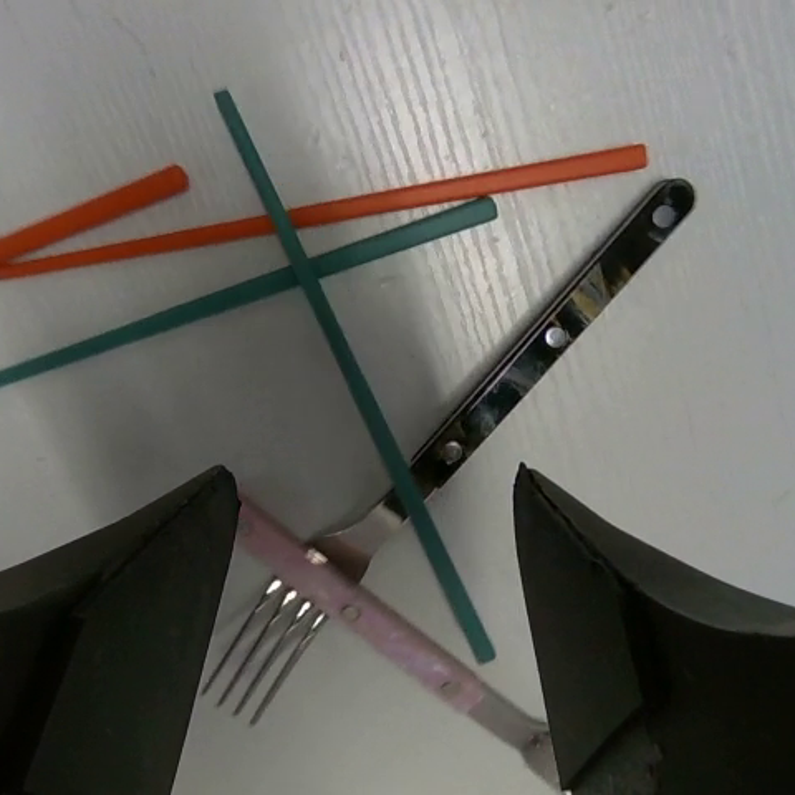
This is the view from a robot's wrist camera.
**In 3D, how far are the fingertips from the green chopstick at pixel (406,489)? (in inches) Tell me briefly.**
The fingertips are 2.1 inches from the green chopstick at pixel (406,489).

